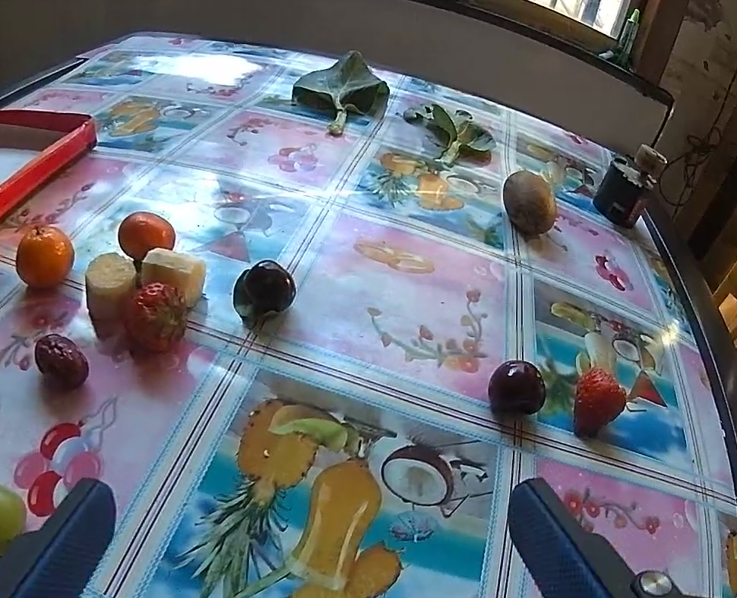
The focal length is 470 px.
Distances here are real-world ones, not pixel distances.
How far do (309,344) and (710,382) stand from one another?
31.2 centimetres

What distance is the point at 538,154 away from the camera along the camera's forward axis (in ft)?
1.690

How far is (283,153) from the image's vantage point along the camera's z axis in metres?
0.379

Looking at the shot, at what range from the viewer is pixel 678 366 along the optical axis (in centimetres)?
29.6

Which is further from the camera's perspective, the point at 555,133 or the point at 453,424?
the point at 555,133

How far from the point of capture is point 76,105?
16.16 inches

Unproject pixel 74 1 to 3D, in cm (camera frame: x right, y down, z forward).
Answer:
(-94.2, -107.2, 112.4)

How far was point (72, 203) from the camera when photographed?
28.0 centimetres

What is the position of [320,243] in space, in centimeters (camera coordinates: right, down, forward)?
(-3.0, -3.6, 29.6)

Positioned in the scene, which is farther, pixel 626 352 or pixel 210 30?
pixel 210 30

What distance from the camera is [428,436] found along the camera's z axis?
20.8 cm

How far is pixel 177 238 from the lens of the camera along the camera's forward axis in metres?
0.271

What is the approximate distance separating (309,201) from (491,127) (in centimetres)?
30.6

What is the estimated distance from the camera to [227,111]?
43.3 centimetres

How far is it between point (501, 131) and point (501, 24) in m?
0.835

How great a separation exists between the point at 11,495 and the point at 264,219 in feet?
0.744

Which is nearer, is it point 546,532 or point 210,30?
point 546,532
